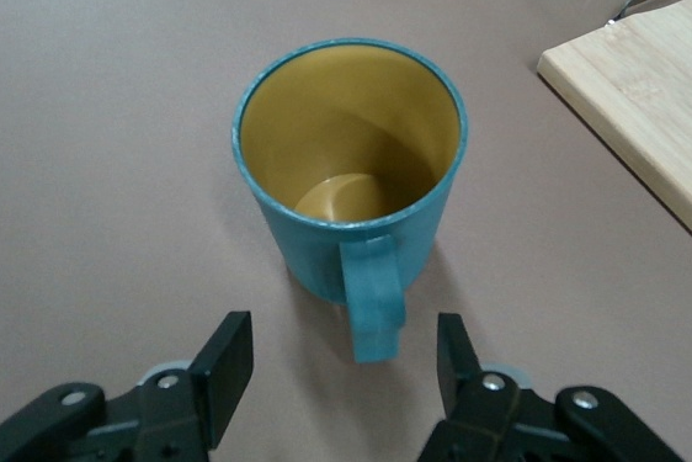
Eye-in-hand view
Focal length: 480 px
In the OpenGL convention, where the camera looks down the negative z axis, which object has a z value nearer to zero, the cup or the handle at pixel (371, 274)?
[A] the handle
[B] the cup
A
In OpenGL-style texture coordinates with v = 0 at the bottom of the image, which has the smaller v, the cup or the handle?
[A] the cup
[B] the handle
B
